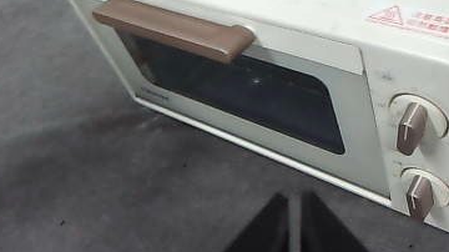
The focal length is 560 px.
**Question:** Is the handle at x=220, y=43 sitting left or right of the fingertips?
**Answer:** Left.

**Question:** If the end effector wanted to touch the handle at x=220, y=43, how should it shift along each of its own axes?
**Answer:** Left by 1.8 in, down by 1.5 in and forward by 9.4 in.

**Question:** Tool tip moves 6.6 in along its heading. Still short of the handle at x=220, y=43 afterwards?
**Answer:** Yes.

